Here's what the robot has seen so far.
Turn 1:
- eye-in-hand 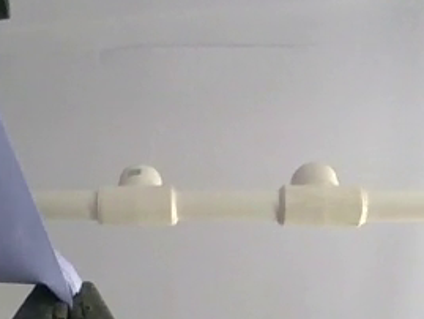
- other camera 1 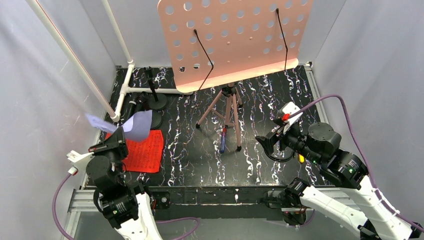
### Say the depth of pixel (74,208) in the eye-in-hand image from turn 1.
56.6 centimetres

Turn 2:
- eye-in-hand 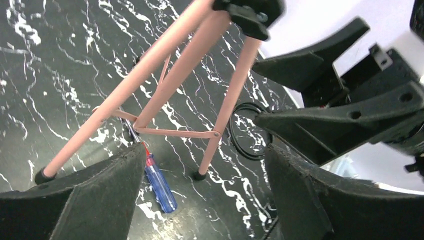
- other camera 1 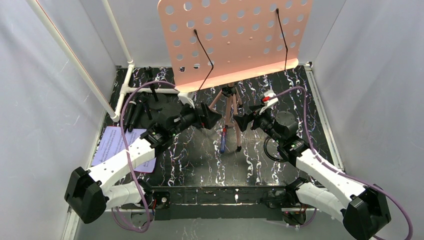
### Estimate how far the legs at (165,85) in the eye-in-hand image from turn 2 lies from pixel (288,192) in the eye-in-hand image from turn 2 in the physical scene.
18.2 centimetres

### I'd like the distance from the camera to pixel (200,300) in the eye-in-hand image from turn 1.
90.7 centimetres

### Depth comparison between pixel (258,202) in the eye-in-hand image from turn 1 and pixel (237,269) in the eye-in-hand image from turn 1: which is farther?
pixel (237,269) in the eye-in-hand image from turn 1

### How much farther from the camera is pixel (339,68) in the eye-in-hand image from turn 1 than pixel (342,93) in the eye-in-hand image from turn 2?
55.9 centimetres

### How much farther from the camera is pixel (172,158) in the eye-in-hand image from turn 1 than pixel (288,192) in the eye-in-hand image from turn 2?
71.6 centimetres

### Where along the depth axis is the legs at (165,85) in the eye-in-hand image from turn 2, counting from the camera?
24.6 centimetres

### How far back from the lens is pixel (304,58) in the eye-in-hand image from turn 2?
24.1 centimetres

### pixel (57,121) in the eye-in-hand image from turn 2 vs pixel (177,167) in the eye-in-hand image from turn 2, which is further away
pixel (177,167) in the eye-in-hand image from turn 2

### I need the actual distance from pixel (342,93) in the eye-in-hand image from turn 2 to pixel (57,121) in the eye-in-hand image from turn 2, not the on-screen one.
37.5 centimetres

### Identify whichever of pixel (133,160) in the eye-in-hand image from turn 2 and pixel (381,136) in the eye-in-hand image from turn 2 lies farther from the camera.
pixel (381,136) in the eye-in-hand image from turn 2

